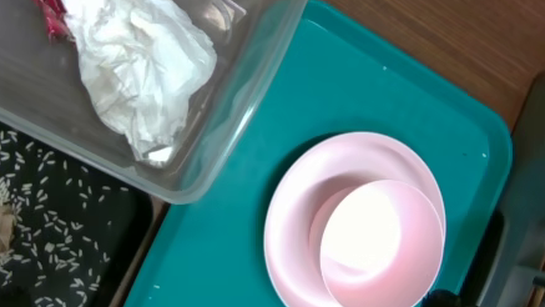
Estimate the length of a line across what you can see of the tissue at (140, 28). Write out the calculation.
Actual size ≈ 8.7 cm
Edge pixels: (82, 79), (173, 1)
Size in pixels = √((173 − 82)² + (79 − 1)²) = 120 px
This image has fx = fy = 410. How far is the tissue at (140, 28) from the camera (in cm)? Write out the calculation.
Depth = focal length × actual size ÷ size in pixels = 410 × 8.7 ÷ 120 = 29.7 cm
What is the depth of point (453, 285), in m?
0.413
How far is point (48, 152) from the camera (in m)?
0.321
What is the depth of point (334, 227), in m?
0.382
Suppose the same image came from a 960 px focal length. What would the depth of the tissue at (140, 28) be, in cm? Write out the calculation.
Depth = focal length × actual size ÷ size in pixels = 960 × 8.7 ÷ 120 = 69.6 cm
